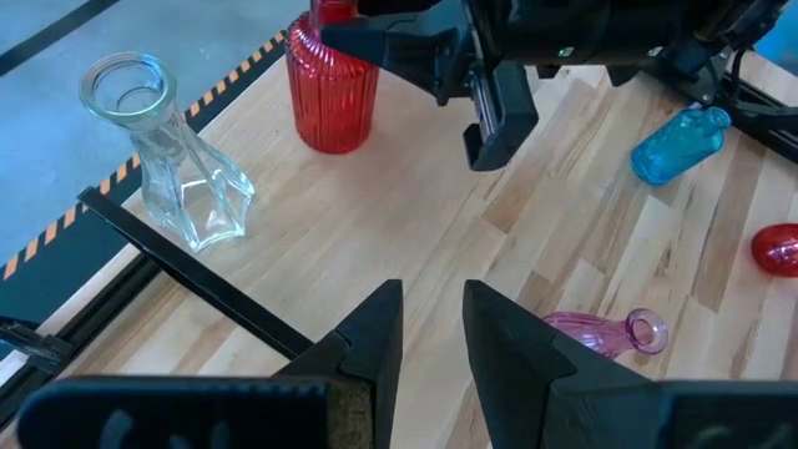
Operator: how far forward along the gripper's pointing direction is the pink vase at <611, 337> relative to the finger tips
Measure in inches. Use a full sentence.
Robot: For the fingertips to be even with the pink vase at <611, 337>, the arm must advance 7.2 in.
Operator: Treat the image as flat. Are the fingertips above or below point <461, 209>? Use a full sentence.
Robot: In the image, the fingertips are below point <461, 209>.
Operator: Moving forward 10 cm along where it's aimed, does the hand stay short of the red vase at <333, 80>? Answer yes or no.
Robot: yes
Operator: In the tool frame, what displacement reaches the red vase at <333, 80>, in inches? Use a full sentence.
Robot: Go 2.0 in to the left, 2.2 in up and 6.5 in forward.
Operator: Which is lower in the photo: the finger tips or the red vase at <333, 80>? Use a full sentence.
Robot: The finger tips are lower in the photo.
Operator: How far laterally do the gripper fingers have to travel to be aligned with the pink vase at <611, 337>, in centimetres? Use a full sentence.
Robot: Compared with the fingertips, the pink vase at <611, 337> sits off to the side by 16.2 cm to the right.
